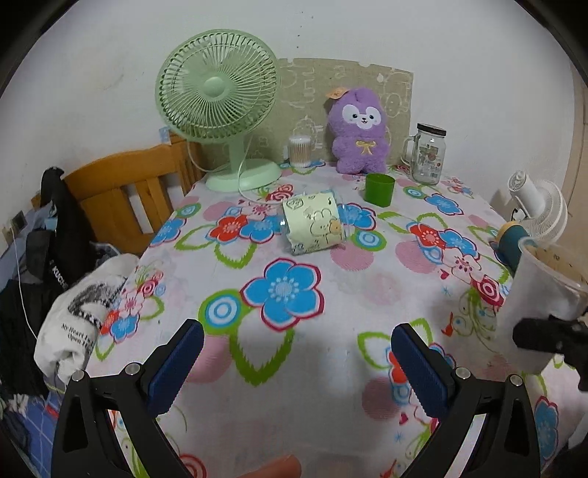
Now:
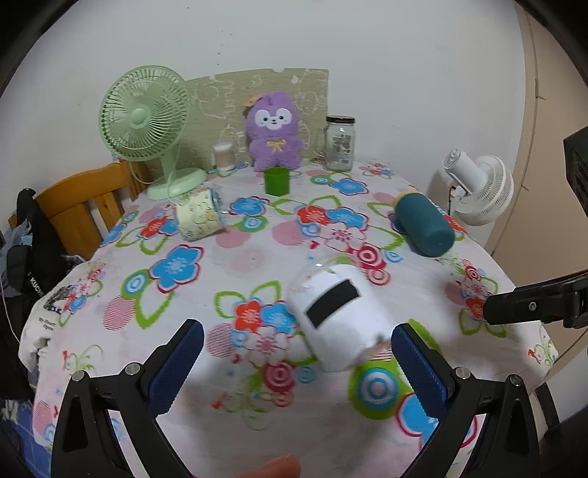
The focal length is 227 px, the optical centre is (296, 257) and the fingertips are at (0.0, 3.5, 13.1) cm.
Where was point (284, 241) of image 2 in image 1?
[414, 267]
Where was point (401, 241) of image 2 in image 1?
[507, 273]
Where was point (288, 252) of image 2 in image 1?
[422, 282]
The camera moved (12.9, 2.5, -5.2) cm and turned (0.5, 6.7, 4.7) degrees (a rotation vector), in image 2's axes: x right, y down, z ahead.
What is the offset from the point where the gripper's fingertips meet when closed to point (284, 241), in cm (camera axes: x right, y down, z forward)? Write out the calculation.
Match in image 1: (414, 267)
Lens distortion: too large to triangulate
Estimated depth ≈ 31.5 cm
Right of the camera = (x − centre x) × depth / focal length = (284 − 296) × 31.5 / 227 = -1.7 cm
Down from the camera = (y − centre y) × depth / focal length = (241 − 257) × 31.5 / 227 = -2.2 cm
Offset = (right, down, depth) − fingertips = (-1.7, -2.2, 31.5) − (0.0, 3.5, 13.1) = (-1.7, -5.7, 18.4) cm
Is that point where the fingertips would close? no
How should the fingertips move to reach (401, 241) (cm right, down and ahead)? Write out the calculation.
Match in image 1: (507, 273)
Lens distortion: too large to triangulate
Estimated depth ≈ 31.2 cm
Right of the camera ≈ 15.8 cm
Down from the camera ≈ -2.4 cm
Offset = (right, down, depth) − fingertips = (15.8, -2.4, 31.2) − (0.0, 3.5, 13.1) = (15.8, -5.9, 18.1) cm
Is that point where the fingertips would close? no
